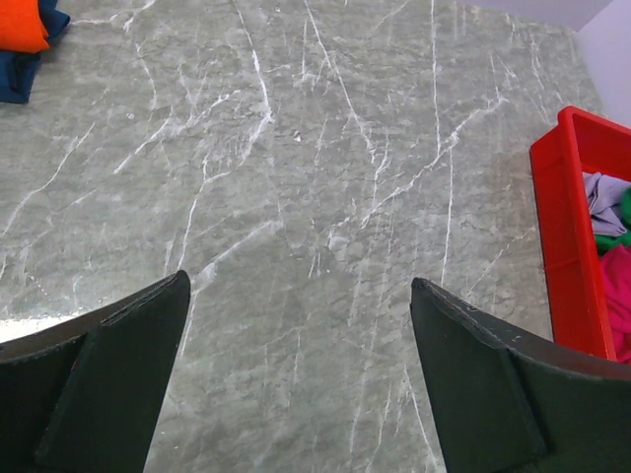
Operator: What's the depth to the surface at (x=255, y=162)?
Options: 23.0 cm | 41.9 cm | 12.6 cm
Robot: 41.9 cm
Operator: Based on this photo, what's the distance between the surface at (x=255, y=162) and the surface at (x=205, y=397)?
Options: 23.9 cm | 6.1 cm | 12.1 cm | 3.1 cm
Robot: 23.9 cm
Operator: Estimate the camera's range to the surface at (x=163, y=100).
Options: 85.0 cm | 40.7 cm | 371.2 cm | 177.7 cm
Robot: 40.7 cm
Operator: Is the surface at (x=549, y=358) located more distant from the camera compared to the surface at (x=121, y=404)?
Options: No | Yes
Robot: No
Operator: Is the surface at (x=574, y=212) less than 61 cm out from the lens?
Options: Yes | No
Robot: Yes
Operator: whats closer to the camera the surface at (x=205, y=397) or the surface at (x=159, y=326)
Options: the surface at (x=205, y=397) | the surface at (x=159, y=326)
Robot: the surface at (x=159, y=326)
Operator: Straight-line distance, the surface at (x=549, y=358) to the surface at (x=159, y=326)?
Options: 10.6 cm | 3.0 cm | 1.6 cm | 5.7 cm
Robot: 10.6 cm
